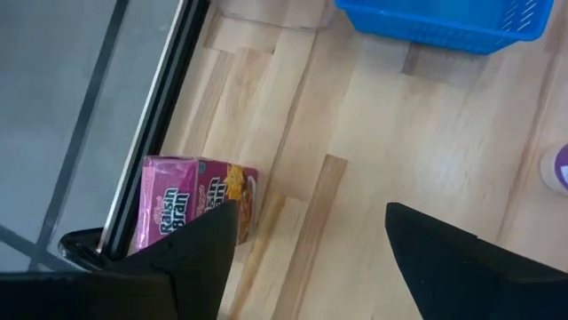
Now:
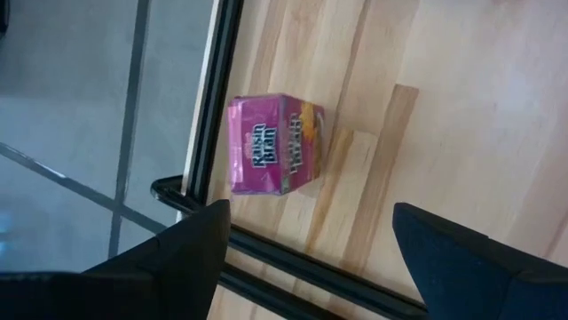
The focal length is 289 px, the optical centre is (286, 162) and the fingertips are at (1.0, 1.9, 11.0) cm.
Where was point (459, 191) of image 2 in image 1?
[384, 263]
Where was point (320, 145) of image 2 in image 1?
[251, 208]
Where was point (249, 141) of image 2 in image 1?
[160, 205]
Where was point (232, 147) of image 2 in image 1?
[141, 210]
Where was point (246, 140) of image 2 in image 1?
[156, 203]
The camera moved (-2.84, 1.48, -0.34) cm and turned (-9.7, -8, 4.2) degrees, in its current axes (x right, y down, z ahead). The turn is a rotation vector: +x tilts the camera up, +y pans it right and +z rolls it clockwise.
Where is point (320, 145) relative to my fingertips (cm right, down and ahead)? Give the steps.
Same point in image 1: (251, 208)
Lens distortion: small
Corrected for the turn = (251, 208) rotated by (9.7, 8, -4.2) degrees = (293, 159)
Disparity in x = 293 − 320 = -27 px
Pixels from centre = 293 − 286 = 7 px
Depth = (focal length × move right − pixels from centre × move ahead) ÷ disparity = (289 × (-2.84) − 7 × (-0.34)) ÷ (-27) = (-820.76 − (-2.38)) ÷ (-27) = -818.38 ÷ (-27) = 30.3 cm
Right of the camera = (x − centre x) × depth ÷ focal length = (320 − 286) × 30.3 ÷ 289 = 3.6 cm
Down from the camera = (y − centre y) × depth ÷ focal length = (145 − 162) × 30.3 ÷ 289 = -1.8 cm
Offset = (right, down, depth) − fingertips = (3.6, -1.8, 30.3) − (1.0, 1.9, 11.0) = (2.6, -3.7, 19.3) cm
Would the fingertips close on that exact spot? no
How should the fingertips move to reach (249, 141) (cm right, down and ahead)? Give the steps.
Same point in image 1: (160, 205)
Lens distortion: small
Corrected for the turn = (160, 205) rotated by (9.7, 8, -4.2) degrees = (208, 162)
Disparity in x = 208 − 249 = -41 px
Pixels from centre = 208 − 286 = -78 px
Depth = (focal length × move right − pixels from centre × move ahead) ÷ disparity = (289 × (-2.84) − (-78) × (-0.34)) ÷ (-41) = (-820.76 − 26.52) ÷ (-41) = -847.28 ÷ (-41) = 20.7 cm
Right of the camera = (x − centre x) × depth ÷ focal length = (249 − 286) × 20.7 ÷ 289 = -2.7 cm
Down from the camera = (y − centre y) × depth ÷ focal length = (141 − 162) × 20.7 ÷ 289 = -1.5 cm
Offset = (right, down, depth) − fingertips = (-2.7, -1.5, 20.7) − (1.0, 1.9, 11.0) = (-3.7, -3.4, 9.7) cm
Would the fingertips close on that exact spot? no
